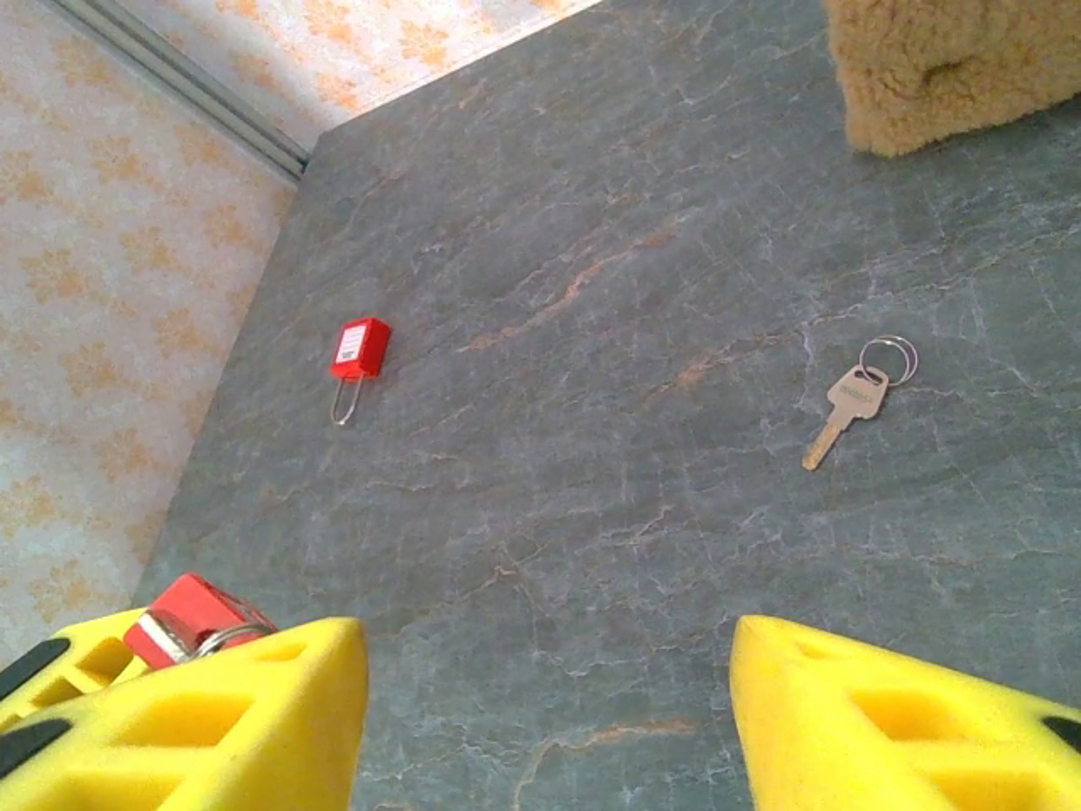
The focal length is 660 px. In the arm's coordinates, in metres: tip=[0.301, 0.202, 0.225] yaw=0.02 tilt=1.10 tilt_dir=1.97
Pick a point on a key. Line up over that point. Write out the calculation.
Key: pixel (857, 397)
Spot straight below the gripper: (889, 726)
Gap right in the image ~ 0.020 m (measured in the arm's xy plane; from this camera angle, the point appears left of the landing spot)
Gap up in the image ~ 0.130 m
Image right, in the arm's axes = (cos(yaw), sin(yaw)) = (cos(0.02), sin(0.02)) = (1.000, 0.020)
Image up, in the arm's axes = (-sin(yaw), cos(yaw)) = (-0.020, 1.000)
Move = gap right * image right + gap up * image up = 0.020 * (1.000, 0.020) + 0.130 * (-0.020, 1.000) = (0.017, 0.130) m
Target = tip + move = (0.301, 0.202) + (0.017, 0.130) = (0.318, 0.332) m
Length of the move = sqrt(0.017**2 + 0.130**2) = 0.131 m
Lined up before the move (within 0.02 m)? 0.131 >= 0.02, so no
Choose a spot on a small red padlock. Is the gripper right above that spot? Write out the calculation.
Small red padlock: pixel (362, 342)
Spot straight below the gripper: (889, 726)
Gap right in the image ~ -0.306 m
Gap up in the image ~ 0.279 m
Image right, in the arm's axes = (cos(yaw), sin(yaw)) = (cos(0.02), sin(0.02)) = (1.000, 0.020)
Image up, in the arm's axes = (-sin(yaw), cos(yaw)) = (-0.020, 1.000)
Move = gap right * image right + gap up * image up = -0.306 * (1.000, 0.020) + 0.279 * (-0.020, 1.000) = (-0.312, 0.273) m
Target = tip + move = (0.301, 0.202) + (-0.312, 0.273) = (-0.011, 0.475) m
Length of the move = sqrt((-0.312)**2 + 0.273**2) = 0.415 m
Lined up (within 0.02 m)? 0.415 >= 0.02, so no
